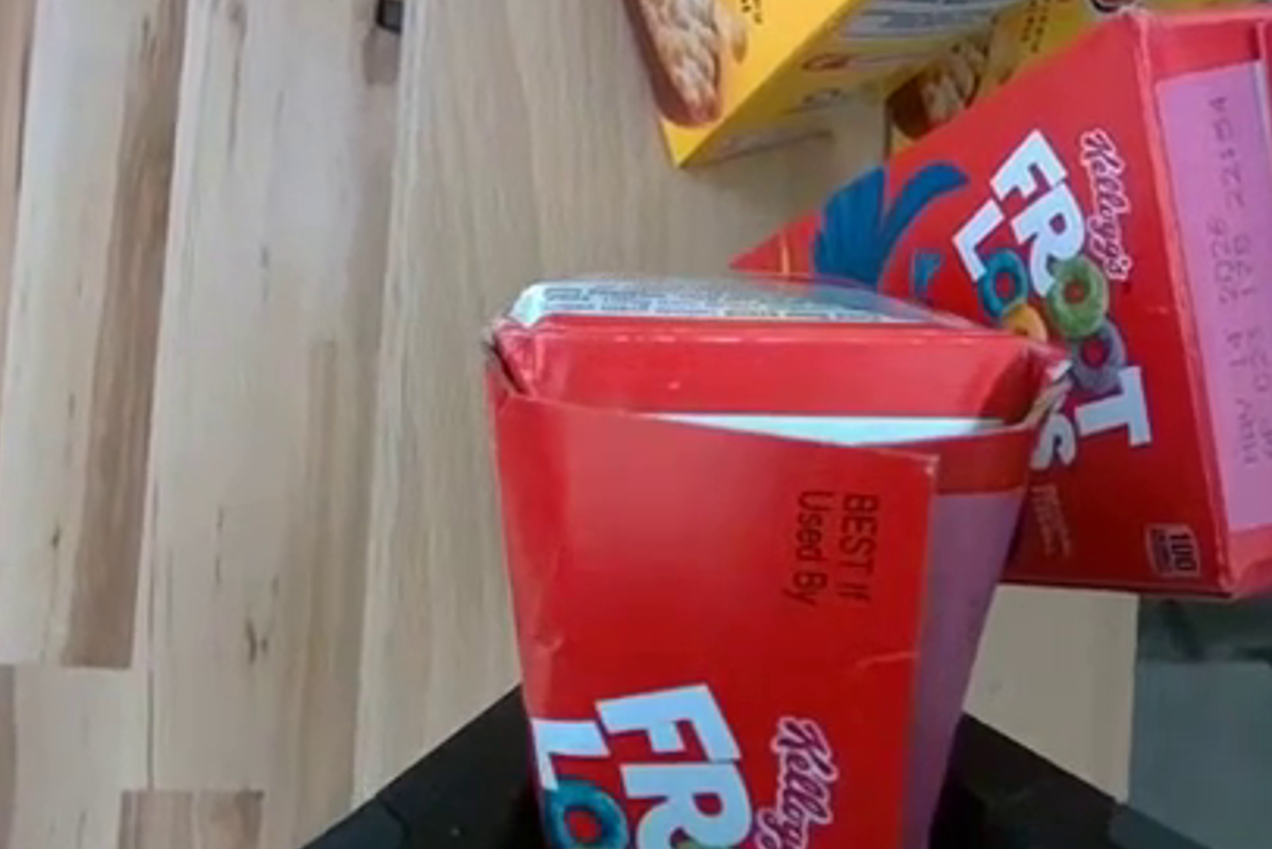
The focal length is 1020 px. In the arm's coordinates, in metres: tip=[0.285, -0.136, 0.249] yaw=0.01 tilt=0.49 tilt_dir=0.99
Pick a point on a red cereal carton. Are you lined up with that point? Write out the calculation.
Red cereal carton: at (719, 693)
Going straight down, the gripper lands at: (451, 635)
Offset right in the image ≈ -0.016 m, ignoring height (the point only appears right of the landing spot because of the viewpoint)
Offset up in the image ≈ 0.007 m, ignoring height (the point only appears below the landing spot because of the viewpoint)
Image right, in the arm's axes = (cos(yaw), sin(yaw)) = (cos(0.01), sin(0.01)) = (1.000, 0.010)
Image up, in the arm's axes = (-sin(yaw), cos(yaw)) = (-0.010, 1.000)
Move = offset right × image right + offset up × image up = -0.016 × (1.000, 0.010) + 0.007 × (-0.010, 1.000) = (-0.016, 0.007) m
Target = tip + move = (0.285, -0.136) + (-0.016, 0.007) = (0.269, -0.129) m
Distance to move = √((-0.016)² + 0.007²) = 0.017 m
Lined up (within 0.02 m)? 0.017 < 0.02, so yes
